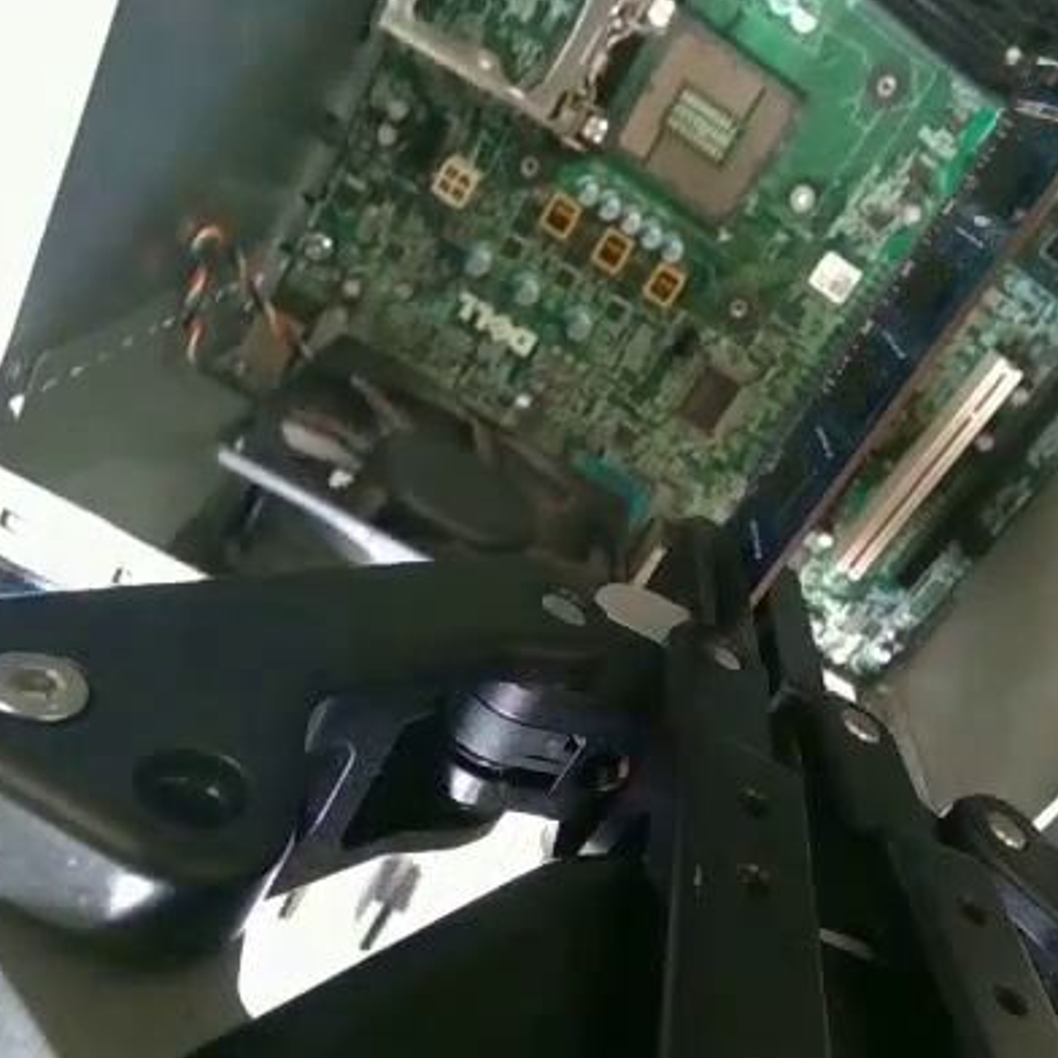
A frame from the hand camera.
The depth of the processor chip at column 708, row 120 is 30.9 cm.
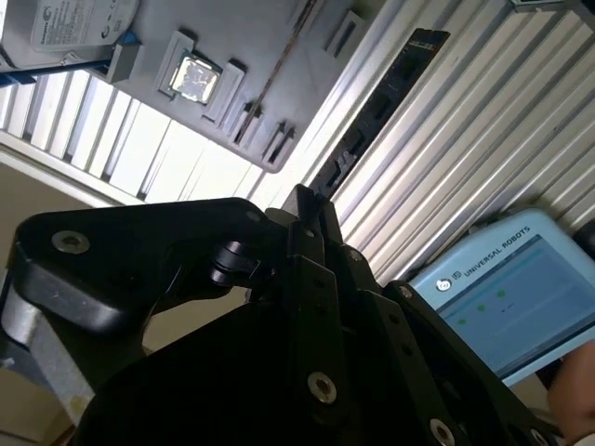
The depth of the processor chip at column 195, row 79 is 31.7 cm.
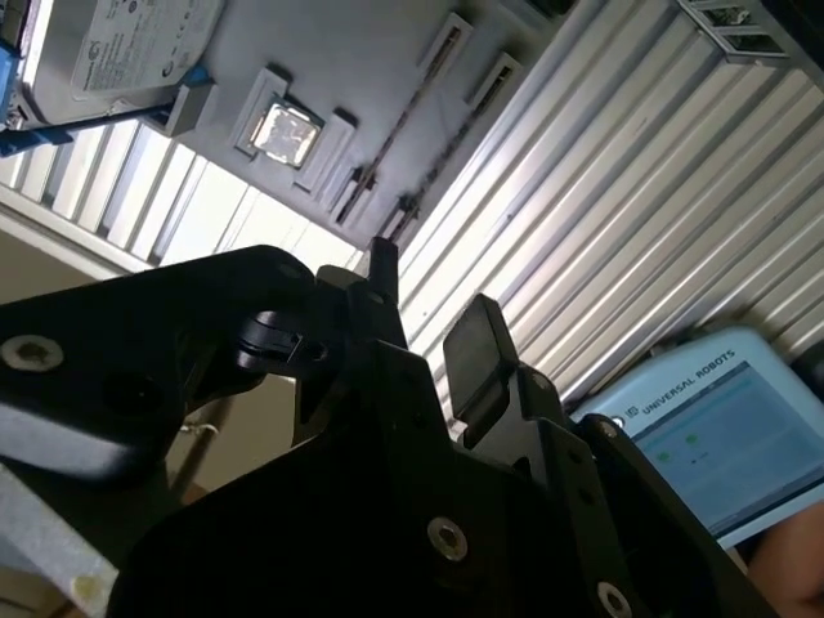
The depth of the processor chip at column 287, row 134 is 31.9 cm.
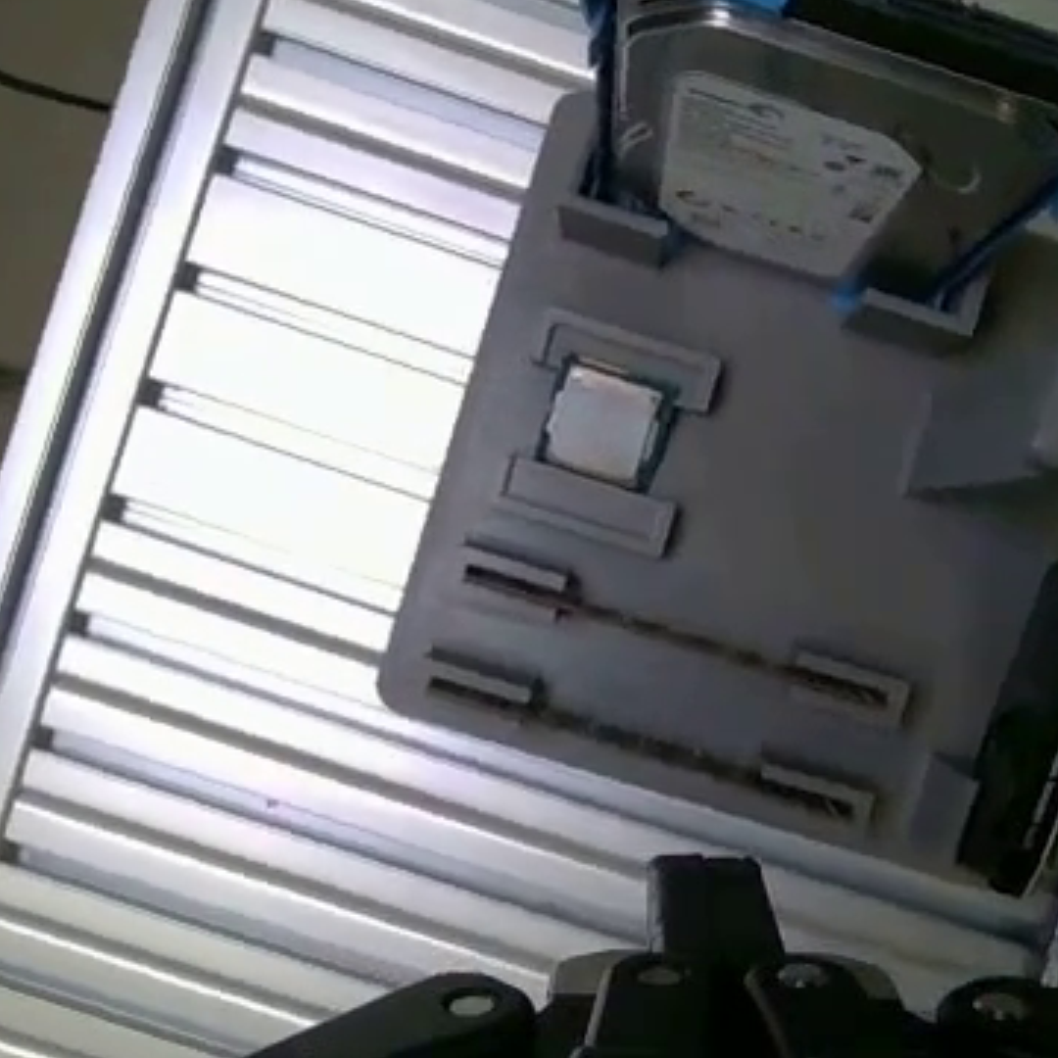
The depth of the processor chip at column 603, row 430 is 36.0 cm.
